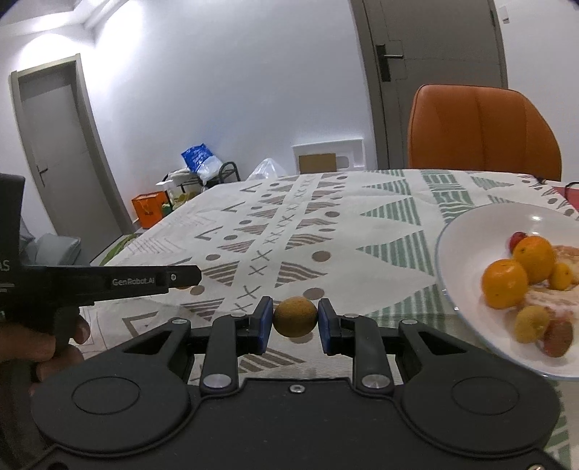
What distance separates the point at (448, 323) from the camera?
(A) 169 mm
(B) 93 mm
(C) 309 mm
A
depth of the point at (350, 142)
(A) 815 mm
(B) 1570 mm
B
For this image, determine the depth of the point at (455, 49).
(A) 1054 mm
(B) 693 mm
A
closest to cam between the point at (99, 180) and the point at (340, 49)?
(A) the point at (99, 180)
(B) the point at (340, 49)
B
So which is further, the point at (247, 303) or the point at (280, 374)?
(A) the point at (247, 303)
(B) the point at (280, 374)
A
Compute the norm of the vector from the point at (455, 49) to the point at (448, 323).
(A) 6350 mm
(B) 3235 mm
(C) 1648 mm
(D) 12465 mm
C
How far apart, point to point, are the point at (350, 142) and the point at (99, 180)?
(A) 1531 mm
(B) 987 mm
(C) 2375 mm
C
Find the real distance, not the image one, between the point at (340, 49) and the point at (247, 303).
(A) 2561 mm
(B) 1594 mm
B
